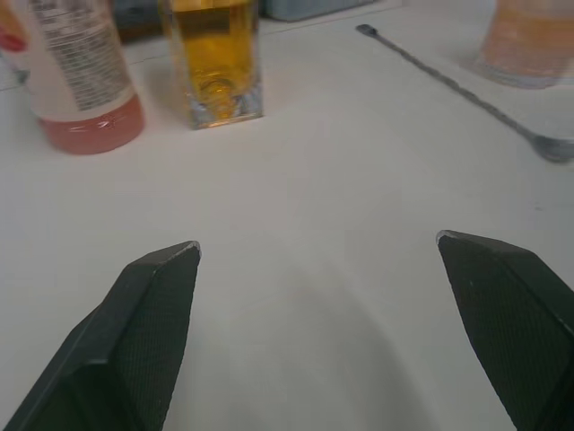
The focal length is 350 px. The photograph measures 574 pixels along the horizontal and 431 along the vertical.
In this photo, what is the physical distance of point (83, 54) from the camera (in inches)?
7.26

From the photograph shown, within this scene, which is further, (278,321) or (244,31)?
(244,31)

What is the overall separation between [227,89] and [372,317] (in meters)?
0.17

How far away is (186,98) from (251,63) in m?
0.05

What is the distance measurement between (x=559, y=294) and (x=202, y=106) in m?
0.21

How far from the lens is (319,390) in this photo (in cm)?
12.4

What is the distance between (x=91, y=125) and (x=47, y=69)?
0.04m

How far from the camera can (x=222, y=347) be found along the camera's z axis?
0.14 m

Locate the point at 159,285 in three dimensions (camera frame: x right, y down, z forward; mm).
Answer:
(-27, 15, 73)

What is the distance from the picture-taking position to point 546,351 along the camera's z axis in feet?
0.20

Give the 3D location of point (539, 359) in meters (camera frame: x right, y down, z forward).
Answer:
(0.045, 0.027, 0.063)

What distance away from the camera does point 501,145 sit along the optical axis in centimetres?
22.6

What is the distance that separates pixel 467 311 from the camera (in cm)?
8.7

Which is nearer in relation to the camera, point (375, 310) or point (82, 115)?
point (375, 310)

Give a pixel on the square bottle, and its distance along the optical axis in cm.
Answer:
(216, 64), 21.6 cm

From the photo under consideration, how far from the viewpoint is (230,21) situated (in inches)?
7.96

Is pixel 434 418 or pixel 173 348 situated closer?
pixel 173 348

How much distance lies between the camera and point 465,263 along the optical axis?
0.09 m
